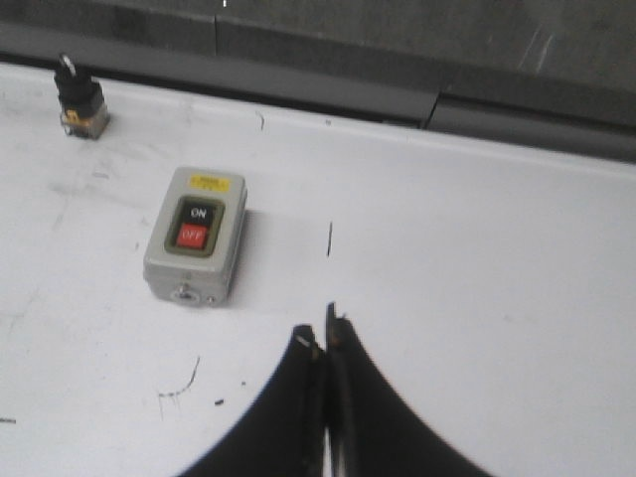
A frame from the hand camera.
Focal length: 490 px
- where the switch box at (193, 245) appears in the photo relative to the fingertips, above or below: Above
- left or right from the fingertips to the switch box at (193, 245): Left
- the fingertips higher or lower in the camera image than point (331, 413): Higher
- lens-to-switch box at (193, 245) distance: 0.336 metres
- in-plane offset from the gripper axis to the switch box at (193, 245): 0.088 metres to the left / 0.059 metres down
